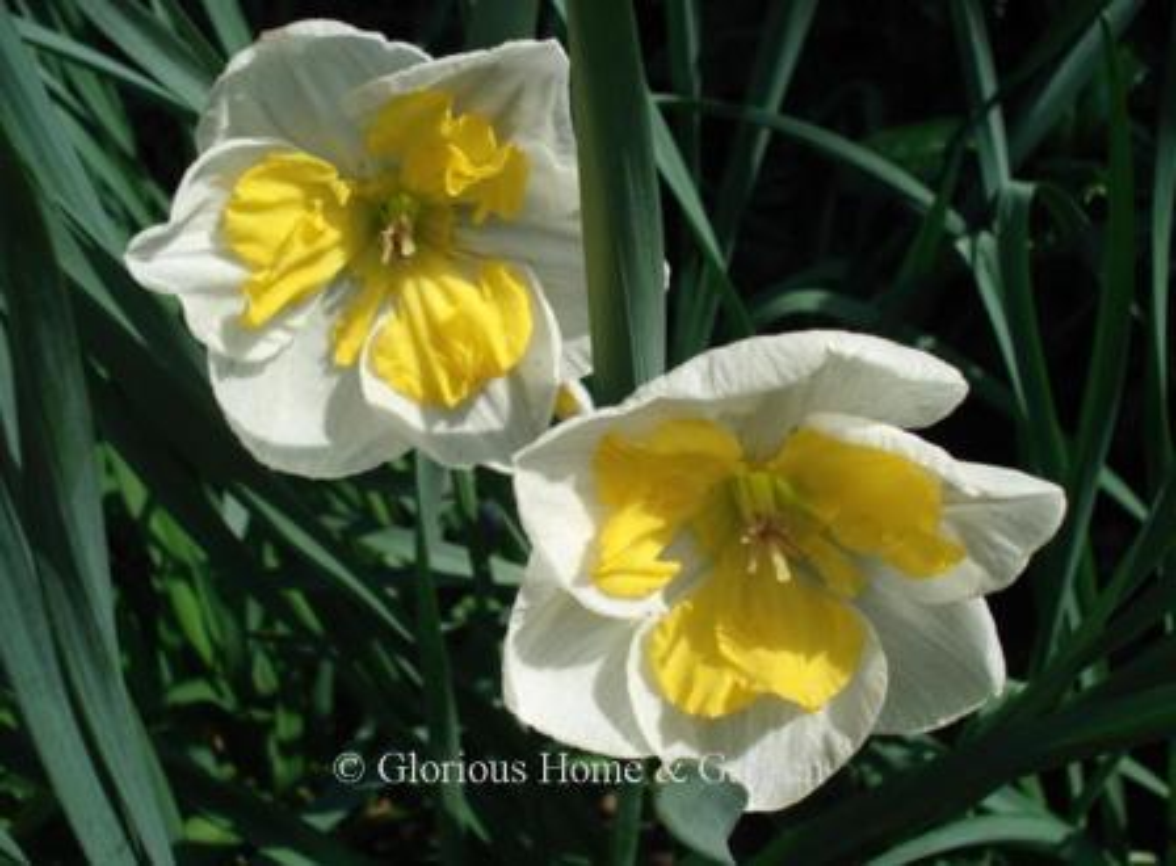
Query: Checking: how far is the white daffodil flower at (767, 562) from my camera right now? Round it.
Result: 41 centimetres
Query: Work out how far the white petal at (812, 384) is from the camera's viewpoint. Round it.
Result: 38 centimetres
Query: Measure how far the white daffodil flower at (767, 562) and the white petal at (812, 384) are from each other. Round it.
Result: 4 centimetres
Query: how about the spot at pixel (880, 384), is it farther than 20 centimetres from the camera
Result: yep
